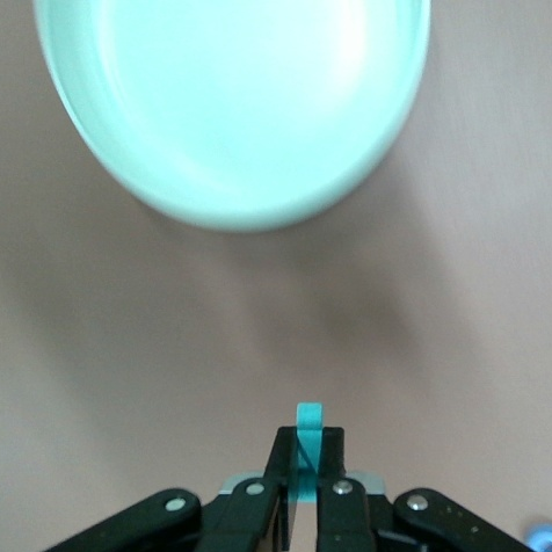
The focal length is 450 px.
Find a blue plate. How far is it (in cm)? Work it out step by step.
Location: (239, 113)
Edges: (71, 115), (406, 115)
Size in pixels = 406 - 71 = 335 px
Actual size: about 17.7 cm
Depth = focal length * actual size / size in pixels = 450 * 17.7 / 335 = 23.8 cm
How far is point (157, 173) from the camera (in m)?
0.25
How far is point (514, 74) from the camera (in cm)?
22.4
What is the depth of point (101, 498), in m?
0.33
